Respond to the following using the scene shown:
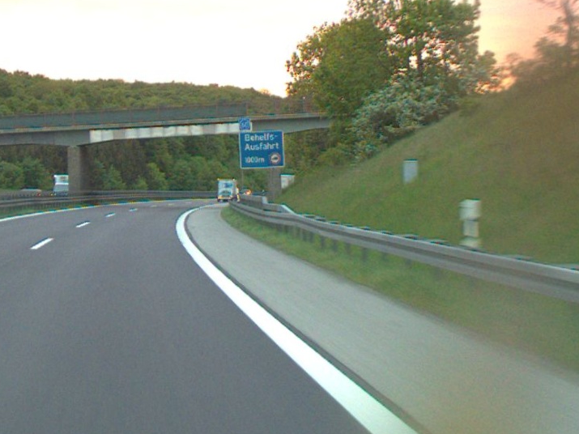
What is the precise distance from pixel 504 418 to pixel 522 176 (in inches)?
978

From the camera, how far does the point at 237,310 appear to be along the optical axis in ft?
53.8

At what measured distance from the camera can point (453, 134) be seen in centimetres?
5295

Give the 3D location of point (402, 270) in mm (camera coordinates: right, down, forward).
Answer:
(1741, 782, 20783)

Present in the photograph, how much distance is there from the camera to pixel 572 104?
40.7 m

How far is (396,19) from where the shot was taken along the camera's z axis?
2955 inches

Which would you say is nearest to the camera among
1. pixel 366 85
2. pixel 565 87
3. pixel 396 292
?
pixel 396 292

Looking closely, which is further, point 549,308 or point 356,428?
point 549,308

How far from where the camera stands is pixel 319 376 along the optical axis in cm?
1081

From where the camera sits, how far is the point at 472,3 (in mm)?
71339

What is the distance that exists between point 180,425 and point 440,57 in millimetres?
65645

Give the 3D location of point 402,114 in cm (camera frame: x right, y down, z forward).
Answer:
(587, -515, 7009)

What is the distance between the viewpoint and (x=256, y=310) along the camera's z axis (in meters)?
16.5

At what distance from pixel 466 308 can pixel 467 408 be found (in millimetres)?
6193

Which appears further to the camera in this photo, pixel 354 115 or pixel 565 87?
pixel 354 115

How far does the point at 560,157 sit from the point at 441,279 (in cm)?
1371

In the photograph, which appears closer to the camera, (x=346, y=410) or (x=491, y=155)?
(x=346, y=410)

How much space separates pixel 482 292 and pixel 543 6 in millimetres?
37178

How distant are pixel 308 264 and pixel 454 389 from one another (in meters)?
15.6

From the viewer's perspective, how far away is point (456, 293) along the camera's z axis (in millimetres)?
16825

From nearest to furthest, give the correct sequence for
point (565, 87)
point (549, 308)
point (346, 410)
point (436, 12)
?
point (346, 410), point (549, 308), point (565, 87), point (436, 12)

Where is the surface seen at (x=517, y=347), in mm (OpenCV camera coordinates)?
(2152, 1185, 12903)

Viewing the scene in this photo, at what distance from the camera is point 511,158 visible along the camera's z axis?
36106 millimetres
